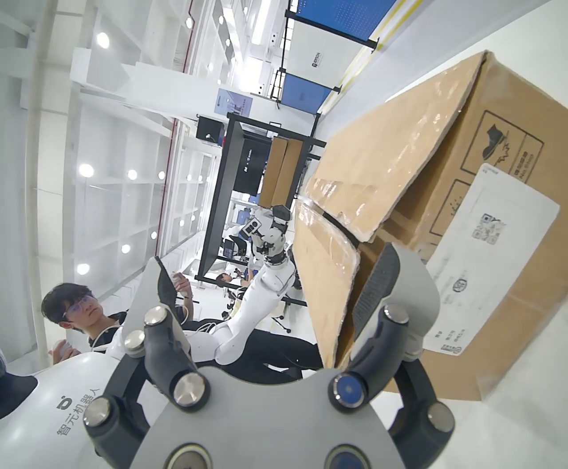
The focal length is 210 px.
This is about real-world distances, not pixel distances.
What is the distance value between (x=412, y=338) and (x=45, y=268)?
4.826 meters

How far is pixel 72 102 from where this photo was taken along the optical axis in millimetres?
2902

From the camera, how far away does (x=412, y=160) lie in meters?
0.136

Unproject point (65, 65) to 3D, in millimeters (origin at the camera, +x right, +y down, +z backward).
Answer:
(-3222, -2485, -2811)

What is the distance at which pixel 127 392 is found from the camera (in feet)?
0.217

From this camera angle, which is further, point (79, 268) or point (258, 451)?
point (79, 268)

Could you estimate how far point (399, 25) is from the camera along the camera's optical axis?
1.913 metres

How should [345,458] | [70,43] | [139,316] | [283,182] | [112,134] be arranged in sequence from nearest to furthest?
[345,458] → [139,316] → [283,182] → [70,43] → [112,134]

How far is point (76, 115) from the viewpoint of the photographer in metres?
3.001

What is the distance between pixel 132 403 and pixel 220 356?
642 millimetres

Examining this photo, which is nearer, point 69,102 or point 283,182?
point 283,182

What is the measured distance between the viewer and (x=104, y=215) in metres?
3.819

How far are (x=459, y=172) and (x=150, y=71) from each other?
183.84 inches

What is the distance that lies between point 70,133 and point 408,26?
4.463 m

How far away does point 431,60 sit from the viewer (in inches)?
53.57

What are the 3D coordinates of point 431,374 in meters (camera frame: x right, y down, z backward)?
(0.128, 0.121, -0.177)

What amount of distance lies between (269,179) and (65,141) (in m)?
3.892

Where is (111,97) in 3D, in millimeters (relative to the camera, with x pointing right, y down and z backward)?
(-2868, -2265, -3388)

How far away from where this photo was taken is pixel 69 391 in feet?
0.972

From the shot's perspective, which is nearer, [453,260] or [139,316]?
[139,316]

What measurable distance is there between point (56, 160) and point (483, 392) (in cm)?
463.6

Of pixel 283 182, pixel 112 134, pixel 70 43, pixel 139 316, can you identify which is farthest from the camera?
pixel 112 134

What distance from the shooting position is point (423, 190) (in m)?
0.135
